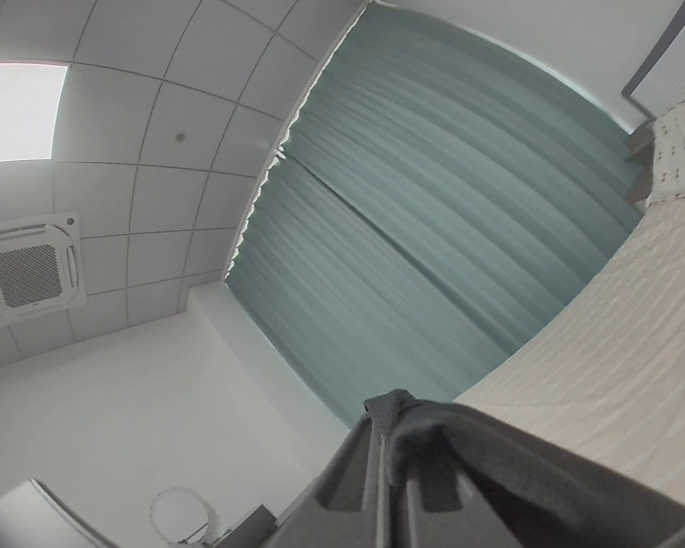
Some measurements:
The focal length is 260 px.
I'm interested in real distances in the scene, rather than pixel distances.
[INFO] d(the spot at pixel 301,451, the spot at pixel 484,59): 3.46 m
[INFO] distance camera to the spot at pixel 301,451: 2.13 m
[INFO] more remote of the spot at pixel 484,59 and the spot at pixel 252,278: the spot at pixel 252,278
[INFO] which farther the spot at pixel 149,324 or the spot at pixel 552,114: the spot at pixel 149,324
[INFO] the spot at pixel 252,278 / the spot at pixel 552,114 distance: 2.99 m
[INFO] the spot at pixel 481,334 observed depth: 1.56 m
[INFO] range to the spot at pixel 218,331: 2.61 m
